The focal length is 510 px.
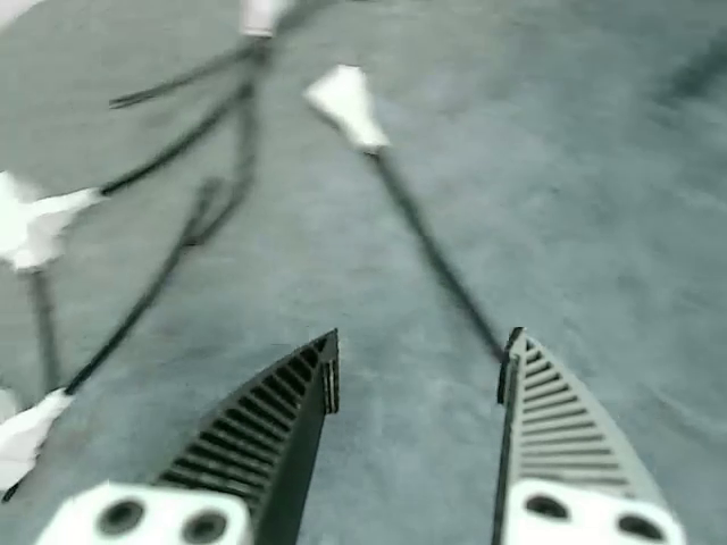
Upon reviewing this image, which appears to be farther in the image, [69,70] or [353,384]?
[69,70]

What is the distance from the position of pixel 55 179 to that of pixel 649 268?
31.2cm

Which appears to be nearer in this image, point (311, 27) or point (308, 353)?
point (308, 353)

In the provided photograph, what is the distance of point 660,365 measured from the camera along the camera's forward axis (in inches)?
6.69

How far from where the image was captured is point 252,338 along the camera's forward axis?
0.228 m

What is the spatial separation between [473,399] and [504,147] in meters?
0.102

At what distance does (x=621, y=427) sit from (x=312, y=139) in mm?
176

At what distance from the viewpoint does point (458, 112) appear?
0.222 meters

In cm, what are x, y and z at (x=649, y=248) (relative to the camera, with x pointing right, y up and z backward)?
(10.0, 0.9, -18.0)

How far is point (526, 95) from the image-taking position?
0.699 feet

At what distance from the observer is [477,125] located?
0.712 ft

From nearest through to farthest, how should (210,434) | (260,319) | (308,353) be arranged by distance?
(210,434), (308,353), (260,319)

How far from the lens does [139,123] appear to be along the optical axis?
0.957ft

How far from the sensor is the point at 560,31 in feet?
0.706

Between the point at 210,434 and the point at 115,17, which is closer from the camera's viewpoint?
the point at 210,434

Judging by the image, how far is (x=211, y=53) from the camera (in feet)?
0.937

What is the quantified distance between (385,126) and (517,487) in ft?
0.607

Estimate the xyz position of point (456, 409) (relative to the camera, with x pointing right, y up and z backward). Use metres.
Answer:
(0.034, -0.050, -0.188)

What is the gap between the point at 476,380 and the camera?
0.188m

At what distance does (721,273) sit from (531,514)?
0.141m

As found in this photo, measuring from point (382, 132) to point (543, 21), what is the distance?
0.082m

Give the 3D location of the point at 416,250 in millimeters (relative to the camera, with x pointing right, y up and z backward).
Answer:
(22, 10, -211)

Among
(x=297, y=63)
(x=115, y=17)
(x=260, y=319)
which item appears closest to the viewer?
(x=260, y=319)
